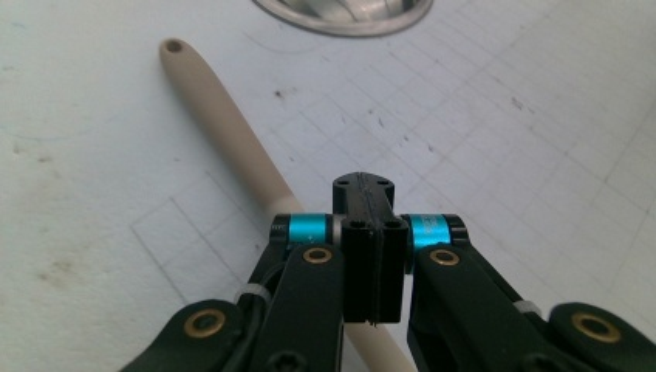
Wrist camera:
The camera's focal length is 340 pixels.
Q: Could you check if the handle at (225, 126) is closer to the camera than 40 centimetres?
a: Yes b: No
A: a
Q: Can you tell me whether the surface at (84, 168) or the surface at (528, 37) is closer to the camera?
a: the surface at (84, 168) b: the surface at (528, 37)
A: a
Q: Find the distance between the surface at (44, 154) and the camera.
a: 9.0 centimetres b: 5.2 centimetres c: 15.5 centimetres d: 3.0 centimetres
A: c
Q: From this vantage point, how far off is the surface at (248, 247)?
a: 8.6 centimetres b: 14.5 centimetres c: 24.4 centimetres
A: b
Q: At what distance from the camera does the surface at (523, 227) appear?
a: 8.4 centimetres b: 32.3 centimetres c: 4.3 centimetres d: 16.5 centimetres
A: d
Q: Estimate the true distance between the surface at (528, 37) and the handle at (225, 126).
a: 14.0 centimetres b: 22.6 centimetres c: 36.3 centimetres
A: b
